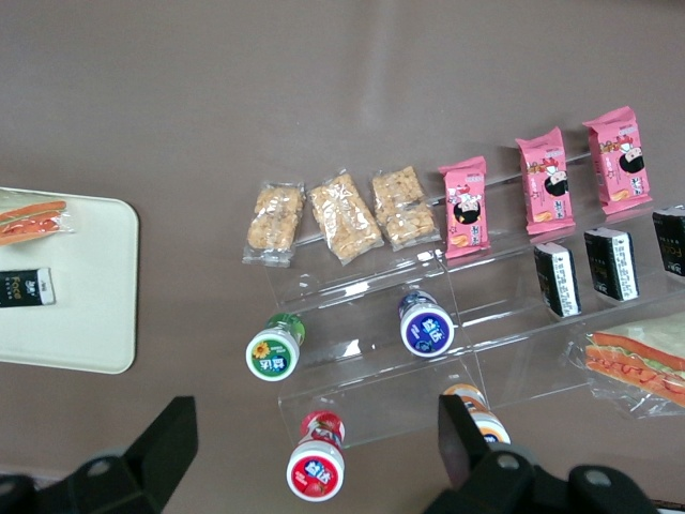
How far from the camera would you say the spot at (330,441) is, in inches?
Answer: About 16.2 inches
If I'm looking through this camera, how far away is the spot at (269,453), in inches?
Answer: About 25.2 inches
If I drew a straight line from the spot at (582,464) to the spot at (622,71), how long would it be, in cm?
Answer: About 56.7 centimeters
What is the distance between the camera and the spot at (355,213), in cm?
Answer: About 54.4 centimeters
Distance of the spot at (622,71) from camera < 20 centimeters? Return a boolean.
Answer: False
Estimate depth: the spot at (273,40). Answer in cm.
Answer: About 55.7 centimeters
